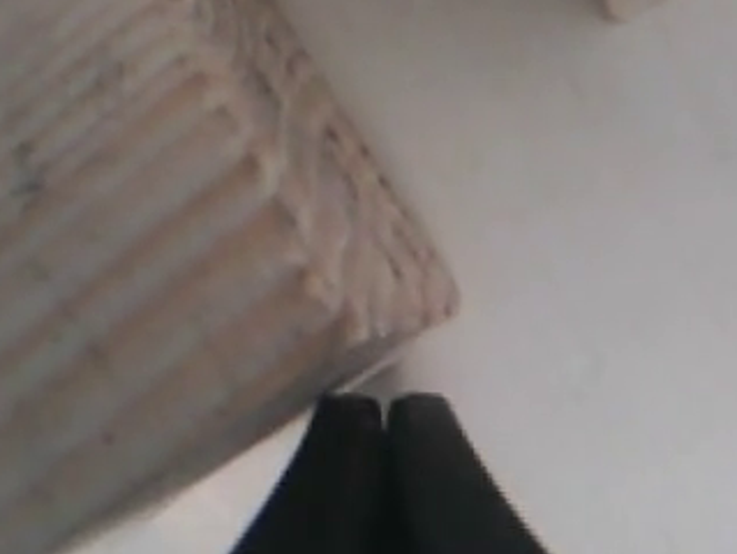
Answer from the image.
* **deeper of point (x=567, y=525) and point (x=331, y=370):** point (x=567, y=525)
* **deeper of point (x=243, y=98) and point (x=668, y=391):** point (x=668, y=391)
* **deeper of point (x=361, y=70) and point (x=273, y=506):** point (x=361, y=70)
